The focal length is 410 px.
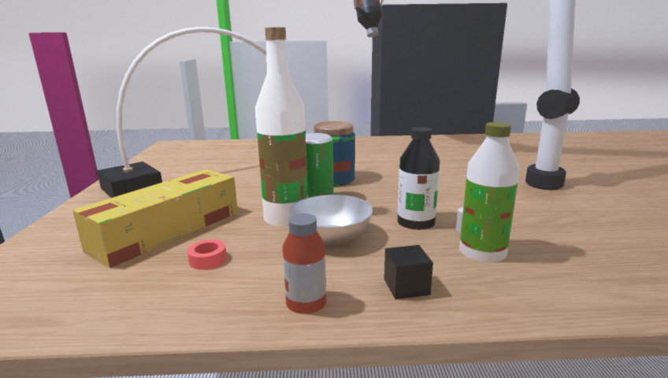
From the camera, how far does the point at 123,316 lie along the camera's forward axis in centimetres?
45.7

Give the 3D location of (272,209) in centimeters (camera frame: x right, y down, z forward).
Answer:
(-9.8, 3.2, 66.1)

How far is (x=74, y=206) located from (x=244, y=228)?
1.149ft

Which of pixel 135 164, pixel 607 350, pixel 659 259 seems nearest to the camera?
pixel 607 350

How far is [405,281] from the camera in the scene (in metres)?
0.473

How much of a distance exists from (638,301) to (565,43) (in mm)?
470

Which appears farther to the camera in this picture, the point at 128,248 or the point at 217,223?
the point at 217,223

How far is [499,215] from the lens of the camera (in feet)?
1.739

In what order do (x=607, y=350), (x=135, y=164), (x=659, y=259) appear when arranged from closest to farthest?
(x=607, y=350) → (x=659, y=259) → (x=135, y=164)

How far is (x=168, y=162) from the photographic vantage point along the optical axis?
1020 millimetres

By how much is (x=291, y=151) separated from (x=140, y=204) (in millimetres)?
228

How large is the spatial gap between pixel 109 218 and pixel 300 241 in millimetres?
283

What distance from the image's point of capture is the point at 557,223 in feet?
2.180

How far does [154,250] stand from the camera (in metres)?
0.599

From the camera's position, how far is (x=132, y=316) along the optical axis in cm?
45.7

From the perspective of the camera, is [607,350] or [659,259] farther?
[659,259]

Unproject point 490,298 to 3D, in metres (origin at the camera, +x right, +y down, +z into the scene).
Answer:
(0.182, 0.127, 0.479)

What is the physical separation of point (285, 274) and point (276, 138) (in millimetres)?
239

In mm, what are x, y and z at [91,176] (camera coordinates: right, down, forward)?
(-1186, -64, 2018)

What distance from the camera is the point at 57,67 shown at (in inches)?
72.36

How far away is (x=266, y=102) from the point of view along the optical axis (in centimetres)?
60.7

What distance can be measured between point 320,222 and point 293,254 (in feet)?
0.745
